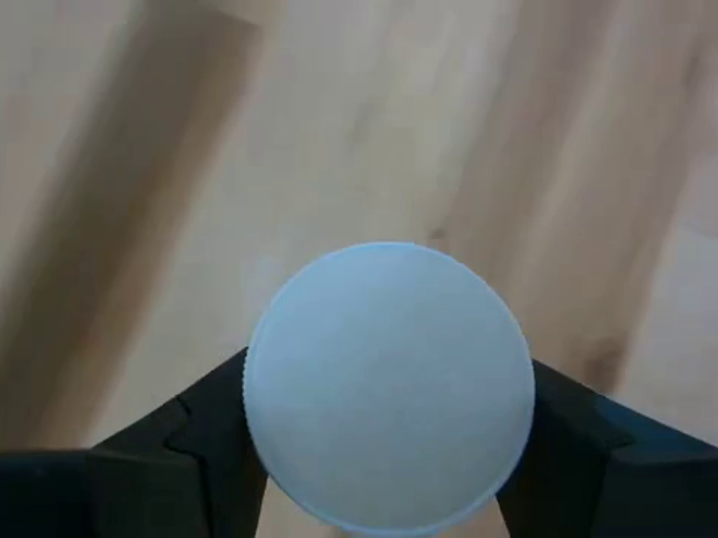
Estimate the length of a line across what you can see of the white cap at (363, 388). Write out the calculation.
True span ≈ 4.4 cm
Edges: (244, 388), (533, 388)
Apparent span = 533 - 244 = 289 px
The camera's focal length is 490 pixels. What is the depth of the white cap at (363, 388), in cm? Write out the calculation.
Depth = focal length · true span / apparent span = 490 · 4.4 / 289 = 7.5 cm
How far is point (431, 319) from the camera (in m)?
0.075
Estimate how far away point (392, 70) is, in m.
0.199
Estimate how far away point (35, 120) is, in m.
0.210
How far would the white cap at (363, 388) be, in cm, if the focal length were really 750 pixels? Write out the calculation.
Depth = focal length · true span / apparent span = 750 · 4.4 / 289 = 11.4 cm
